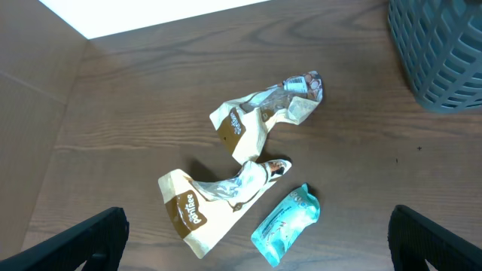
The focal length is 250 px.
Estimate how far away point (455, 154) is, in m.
0.360
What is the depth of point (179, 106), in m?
0.543
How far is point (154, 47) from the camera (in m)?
0.633
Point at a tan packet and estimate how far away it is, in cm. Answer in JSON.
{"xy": [245, 117], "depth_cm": 41.9}
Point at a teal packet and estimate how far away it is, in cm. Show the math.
Position in the image: (295, 214)
Edge pixels: (261, 252), (312, 196)
Size in pixels = sqrt((312 - 261)^2 + (252 - 196)^2) = 76 px
True size: about 11.3 cm
Depth = focal length * true size / size in pixels = 250 * 11.3 / 76 = 37.2 cm
